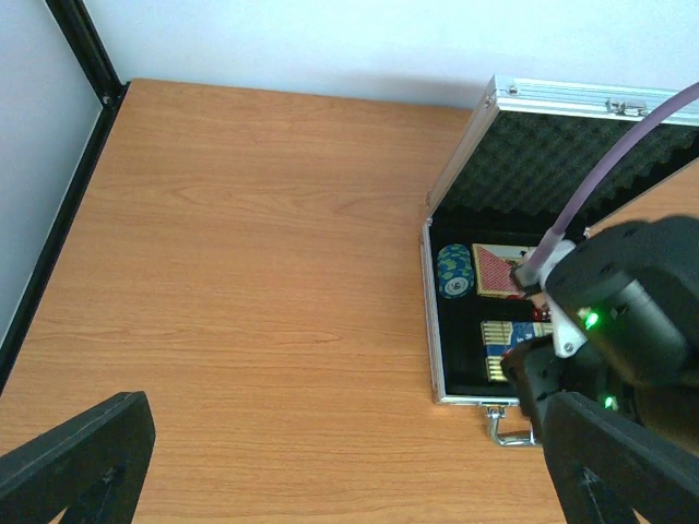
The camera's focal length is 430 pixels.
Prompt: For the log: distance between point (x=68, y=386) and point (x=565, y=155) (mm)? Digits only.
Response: 518

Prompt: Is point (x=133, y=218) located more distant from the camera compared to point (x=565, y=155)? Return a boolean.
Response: True

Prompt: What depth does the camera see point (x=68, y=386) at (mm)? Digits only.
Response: 414

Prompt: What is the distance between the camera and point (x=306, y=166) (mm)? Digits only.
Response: 572

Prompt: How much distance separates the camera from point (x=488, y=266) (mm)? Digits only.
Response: 494

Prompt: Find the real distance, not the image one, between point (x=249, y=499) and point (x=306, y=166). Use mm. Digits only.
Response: 394

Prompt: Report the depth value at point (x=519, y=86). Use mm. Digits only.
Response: 321

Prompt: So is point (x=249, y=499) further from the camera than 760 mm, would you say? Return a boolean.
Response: False

